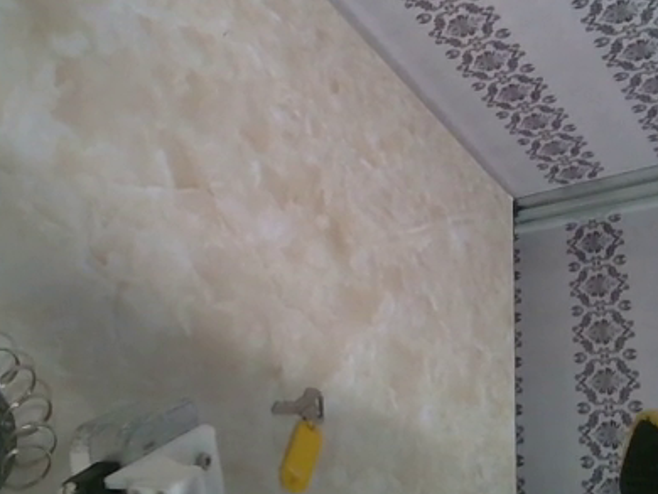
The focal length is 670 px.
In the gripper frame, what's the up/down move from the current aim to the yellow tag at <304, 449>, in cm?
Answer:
down by 28
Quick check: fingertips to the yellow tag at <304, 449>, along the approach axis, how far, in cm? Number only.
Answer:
26
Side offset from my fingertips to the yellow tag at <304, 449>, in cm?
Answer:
right by 1
